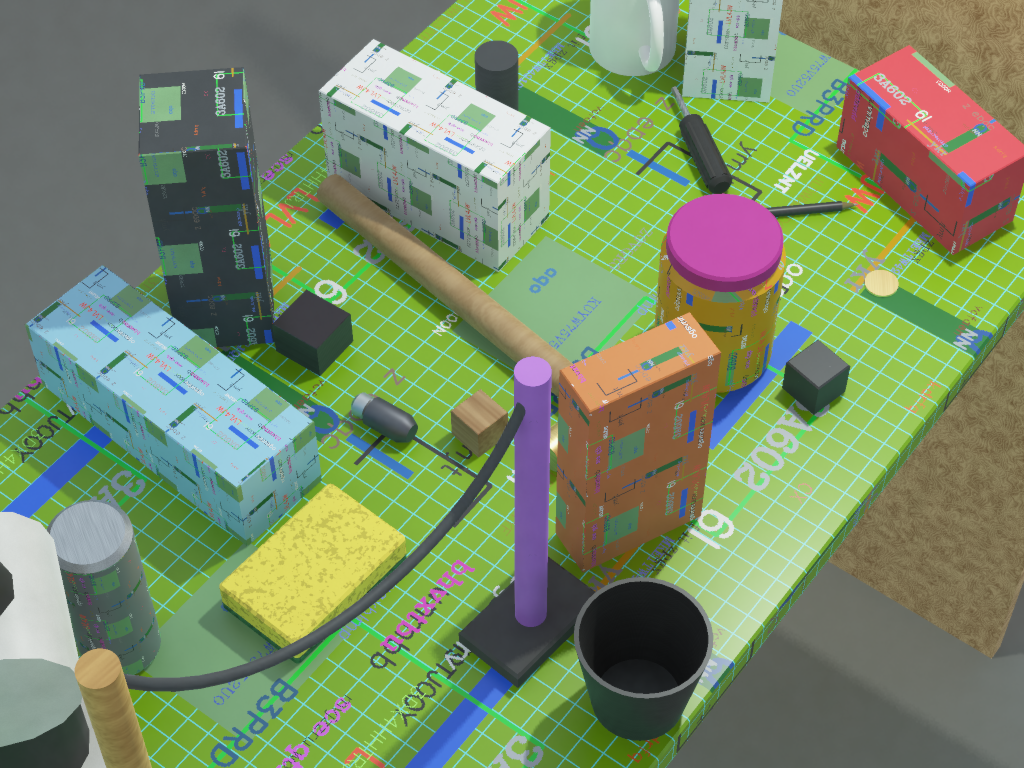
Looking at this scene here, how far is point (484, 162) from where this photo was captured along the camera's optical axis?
1.501m

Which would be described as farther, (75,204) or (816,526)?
(75,204)

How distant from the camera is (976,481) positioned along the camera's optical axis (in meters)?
2.160

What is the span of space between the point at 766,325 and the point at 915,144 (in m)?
0.205

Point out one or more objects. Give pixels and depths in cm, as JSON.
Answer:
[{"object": "cup", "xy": [642, 654], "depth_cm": 136.2}, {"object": "mug", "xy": [633, 34], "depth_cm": 165.6}]

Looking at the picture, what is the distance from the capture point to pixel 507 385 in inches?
59.23

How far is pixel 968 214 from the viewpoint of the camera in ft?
5.069

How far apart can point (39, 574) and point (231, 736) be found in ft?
0.715

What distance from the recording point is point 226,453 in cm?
138.4

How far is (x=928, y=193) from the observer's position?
5.136 ft

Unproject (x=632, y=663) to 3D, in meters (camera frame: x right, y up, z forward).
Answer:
(0.078, -0.180, 1.363)

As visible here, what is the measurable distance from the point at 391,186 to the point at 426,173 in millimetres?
49

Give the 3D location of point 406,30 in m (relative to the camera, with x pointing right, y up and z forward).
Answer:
(-0.148, 0.496, 2.970)

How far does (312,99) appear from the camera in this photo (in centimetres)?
288.8

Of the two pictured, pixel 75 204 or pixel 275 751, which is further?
pixel 75 204

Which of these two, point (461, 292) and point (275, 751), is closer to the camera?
point (275, 751)

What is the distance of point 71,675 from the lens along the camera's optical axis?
3.782 feet

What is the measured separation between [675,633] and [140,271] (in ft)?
4.975
